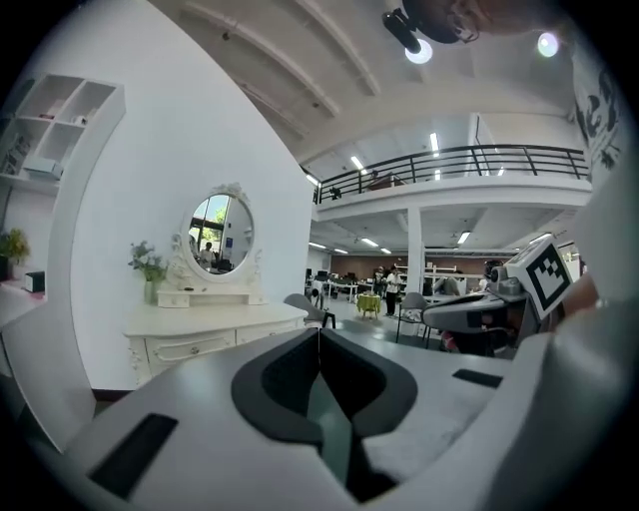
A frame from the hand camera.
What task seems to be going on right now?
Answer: No specific task is clear, as my gripper isn't visibly handling anything and a person is close beside the camera in a large indoor space.
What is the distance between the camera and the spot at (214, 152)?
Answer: 0.81 m
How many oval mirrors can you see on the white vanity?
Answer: There is one oval mirror on the vanity.
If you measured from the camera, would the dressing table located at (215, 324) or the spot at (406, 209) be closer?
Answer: the dressing table located at (215, 324)
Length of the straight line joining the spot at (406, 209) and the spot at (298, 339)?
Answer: 3.18 m
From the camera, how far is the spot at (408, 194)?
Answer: 2.55 m
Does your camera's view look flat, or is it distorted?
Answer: It is distorted by a wide fisheye lens, with curved lines and dark corners.
